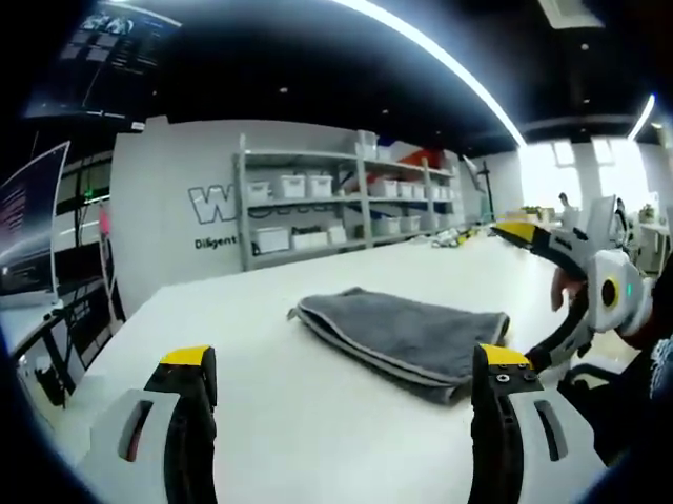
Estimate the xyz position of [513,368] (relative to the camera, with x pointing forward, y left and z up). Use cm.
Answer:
(6.5, -7.6, -5.1)

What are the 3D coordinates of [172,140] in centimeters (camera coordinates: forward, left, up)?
(194.6, 209.1, 138.6)

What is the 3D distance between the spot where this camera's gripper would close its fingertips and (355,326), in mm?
206

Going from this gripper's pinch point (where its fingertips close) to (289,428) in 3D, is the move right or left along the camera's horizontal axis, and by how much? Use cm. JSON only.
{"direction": "left", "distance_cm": 4.5}

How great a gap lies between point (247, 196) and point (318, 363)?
223.3 centimetres

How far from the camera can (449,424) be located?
13.4cm

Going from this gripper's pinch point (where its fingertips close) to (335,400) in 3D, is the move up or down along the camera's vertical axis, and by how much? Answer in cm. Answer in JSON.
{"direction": "down", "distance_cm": 10.7}

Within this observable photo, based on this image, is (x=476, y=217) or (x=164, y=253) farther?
(x=476, y=217)

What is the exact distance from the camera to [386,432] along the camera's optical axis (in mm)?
144

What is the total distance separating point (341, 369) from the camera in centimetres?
25.4

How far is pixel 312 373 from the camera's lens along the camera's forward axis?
9.81 inches

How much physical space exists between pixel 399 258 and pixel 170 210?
2.533 m

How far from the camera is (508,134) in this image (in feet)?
11.926

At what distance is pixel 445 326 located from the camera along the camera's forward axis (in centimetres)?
27.2

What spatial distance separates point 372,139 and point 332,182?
2.916 ft

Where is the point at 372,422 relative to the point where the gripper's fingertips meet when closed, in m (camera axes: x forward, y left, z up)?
(0.034, -0.033, -0.108)

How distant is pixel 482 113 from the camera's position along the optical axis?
299.5 centimetres

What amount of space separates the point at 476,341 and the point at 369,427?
154 mm

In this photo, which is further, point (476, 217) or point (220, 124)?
point (476, 217)

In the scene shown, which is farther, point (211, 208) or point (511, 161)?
point (511, 161)

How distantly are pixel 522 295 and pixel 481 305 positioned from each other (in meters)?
0.116

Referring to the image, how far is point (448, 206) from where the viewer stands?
14.916ft

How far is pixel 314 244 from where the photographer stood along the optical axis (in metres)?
2.772

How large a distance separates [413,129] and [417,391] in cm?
451.3

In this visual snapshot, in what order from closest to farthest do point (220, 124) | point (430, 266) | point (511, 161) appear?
point (430, 266), point (220, 124), point (511, 161)

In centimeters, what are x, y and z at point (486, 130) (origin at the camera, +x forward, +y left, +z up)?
(360.3, -322.1, 264.8)

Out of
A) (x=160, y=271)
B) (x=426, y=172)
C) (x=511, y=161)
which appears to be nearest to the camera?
(x=160, y=271)
